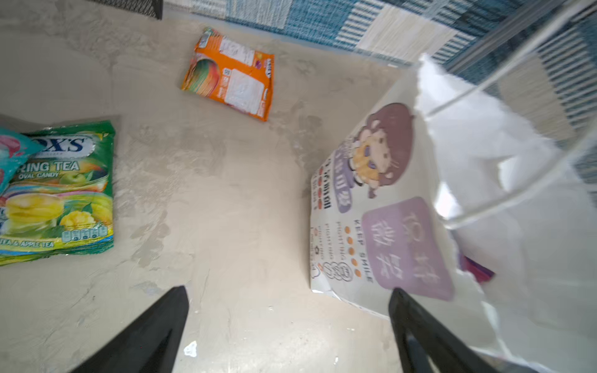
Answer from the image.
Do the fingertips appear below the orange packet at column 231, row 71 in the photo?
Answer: Yes.
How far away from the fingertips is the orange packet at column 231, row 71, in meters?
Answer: 0.371 m in a straight line.
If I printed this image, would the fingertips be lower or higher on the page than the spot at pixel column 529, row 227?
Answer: The fingertips are lower in the image.
